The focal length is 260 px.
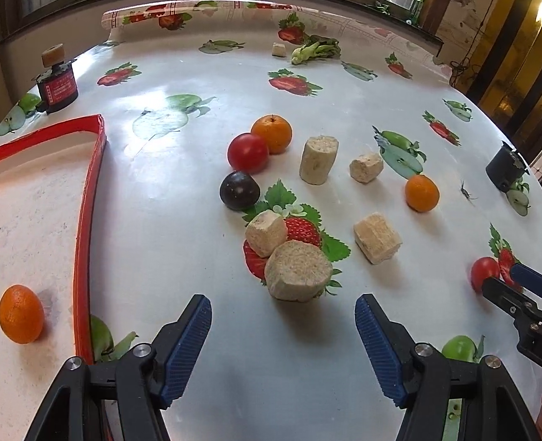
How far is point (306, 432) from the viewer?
10.6cm

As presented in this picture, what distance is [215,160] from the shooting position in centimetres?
21.2

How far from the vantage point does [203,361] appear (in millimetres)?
123

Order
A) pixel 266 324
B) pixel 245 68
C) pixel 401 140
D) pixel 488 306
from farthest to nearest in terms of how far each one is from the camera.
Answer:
1. pixel 245 68
2. pixel 401 140
3. pixel 488 306
4. pixel 266 324

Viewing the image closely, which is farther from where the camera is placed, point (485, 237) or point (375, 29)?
point (375, 29)

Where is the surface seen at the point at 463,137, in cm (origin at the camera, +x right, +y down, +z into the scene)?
(35.2, -15.8, 36.0)

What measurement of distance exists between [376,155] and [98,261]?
0.793 ft

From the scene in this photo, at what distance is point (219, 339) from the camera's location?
0.434 ft

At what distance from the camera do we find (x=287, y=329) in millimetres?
141

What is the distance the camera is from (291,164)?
22.2 cm

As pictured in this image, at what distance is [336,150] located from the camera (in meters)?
0.188

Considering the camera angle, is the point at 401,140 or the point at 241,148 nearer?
the point at 241,148

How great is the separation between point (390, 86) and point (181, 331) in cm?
51.3

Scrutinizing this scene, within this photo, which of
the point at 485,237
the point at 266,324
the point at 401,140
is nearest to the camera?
the point at 266,324

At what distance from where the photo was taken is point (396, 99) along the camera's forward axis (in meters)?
0.372

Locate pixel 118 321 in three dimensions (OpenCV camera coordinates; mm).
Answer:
(-92, 59, 126)

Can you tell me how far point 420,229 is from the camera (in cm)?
20.5

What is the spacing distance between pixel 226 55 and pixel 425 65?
0.519 m

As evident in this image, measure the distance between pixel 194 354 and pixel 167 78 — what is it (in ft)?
1.126

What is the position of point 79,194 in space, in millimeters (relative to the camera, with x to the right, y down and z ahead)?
(-158, -23, 169)

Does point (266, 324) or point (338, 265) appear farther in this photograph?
point (338, 265)

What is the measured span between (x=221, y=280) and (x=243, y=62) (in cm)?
35.0

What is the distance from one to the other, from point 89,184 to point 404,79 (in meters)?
0.610
